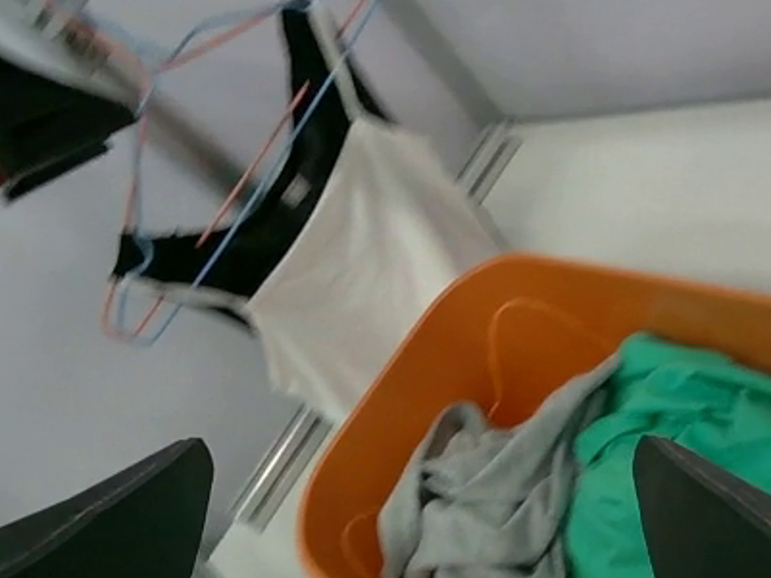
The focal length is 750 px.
Question: By how much, and which way, is the garment at (470, 523) off to the side of the gripper? Tell me briefly.
Answer: From here, 0.028 metres right.

Question: Looking down the gripper's axis, how far ahead of the tips is the garment at (470, 523)? Tell me briefly.
Answer: Estimated 0.144 metres.

